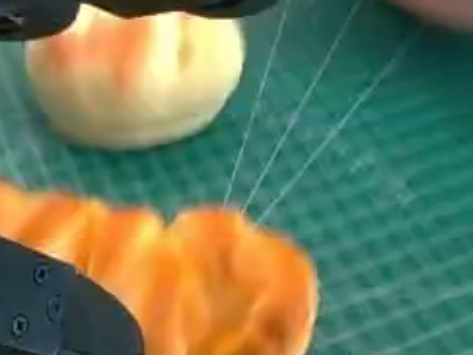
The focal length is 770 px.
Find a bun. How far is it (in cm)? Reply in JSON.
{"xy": [135, 75], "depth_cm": 25.6}
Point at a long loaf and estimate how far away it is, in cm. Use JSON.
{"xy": [158, 313], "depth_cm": 19.1}
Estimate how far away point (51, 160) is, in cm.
27.9
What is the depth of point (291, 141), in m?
0.29
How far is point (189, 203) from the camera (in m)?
0.27
